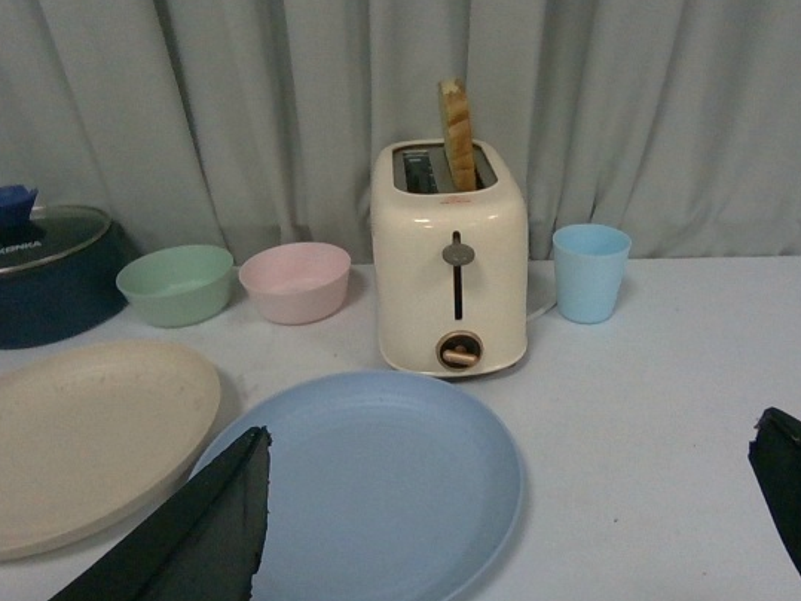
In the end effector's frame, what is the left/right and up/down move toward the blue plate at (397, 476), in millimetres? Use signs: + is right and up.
-39, -259
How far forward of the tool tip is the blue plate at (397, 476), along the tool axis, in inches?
9
